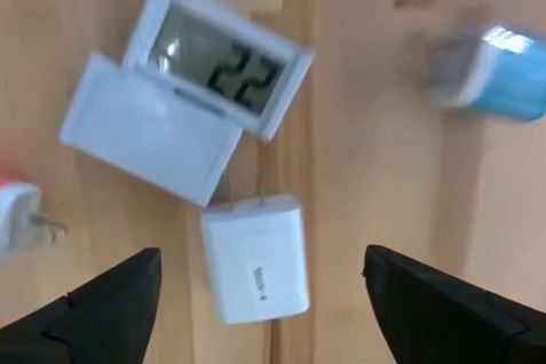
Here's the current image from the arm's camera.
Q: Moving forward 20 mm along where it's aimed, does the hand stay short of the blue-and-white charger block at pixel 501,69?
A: Yes.
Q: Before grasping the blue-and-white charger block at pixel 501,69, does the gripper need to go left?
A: No.
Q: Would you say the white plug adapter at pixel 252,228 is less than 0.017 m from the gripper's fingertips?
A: No.
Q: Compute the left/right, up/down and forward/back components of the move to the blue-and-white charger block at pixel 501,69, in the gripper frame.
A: Right: 83 mm, then up: 54 mm, then forward: 42 mm.
